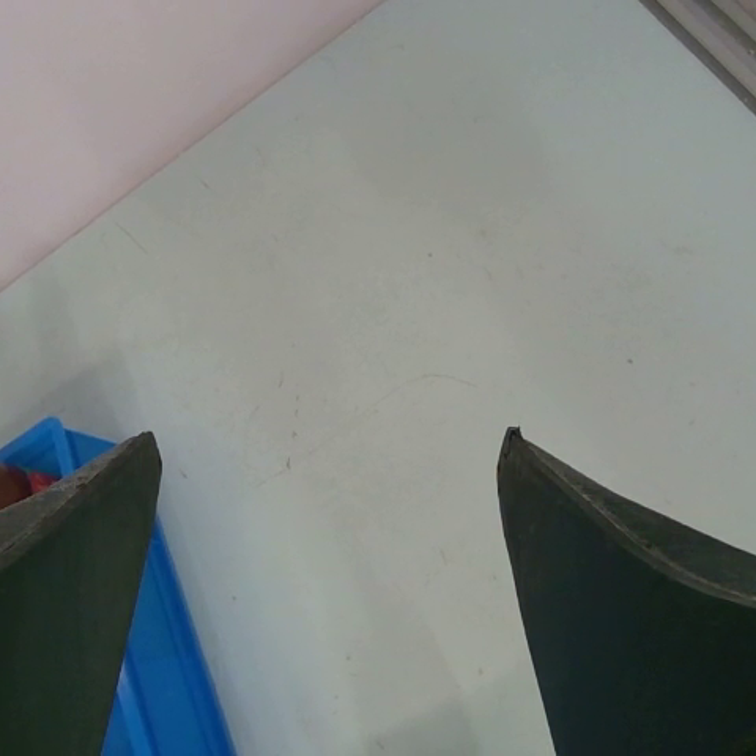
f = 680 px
(1) Is the blue tray near <167, 723> right of the gripper or left of it?
Solution: left
(2) tcp to the blue tray near <167, 723> along the approach axis, how far
Use cm. Number only.
Solution: 1.1
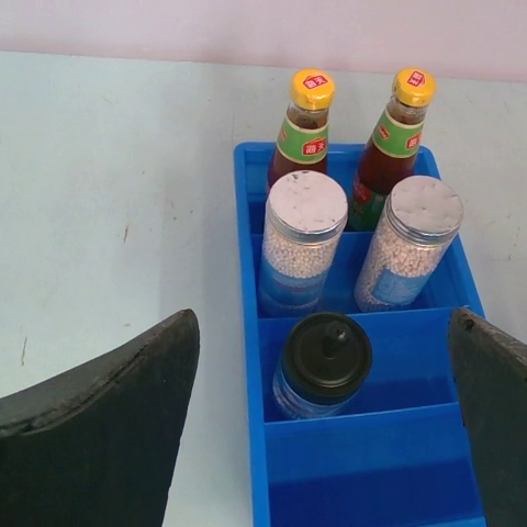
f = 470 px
(3) Is the blue tray near <366, 467> right of the gripper or left of it?
Solution: right
(4) tcp to the blue tray near <366, 467> along the approach axis, how far
Use cm. Number only.
Solution: 3.9
